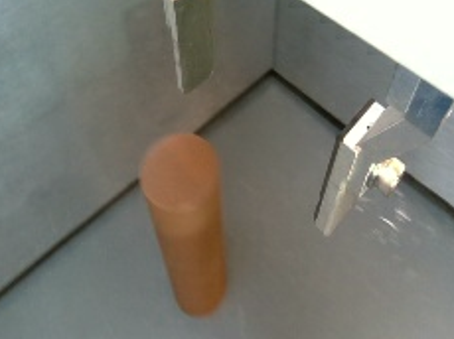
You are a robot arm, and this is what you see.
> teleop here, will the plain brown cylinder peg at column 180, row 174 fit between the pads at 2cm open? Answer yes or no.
no
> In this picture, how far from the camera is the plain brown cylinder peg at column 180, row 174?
15.8cm
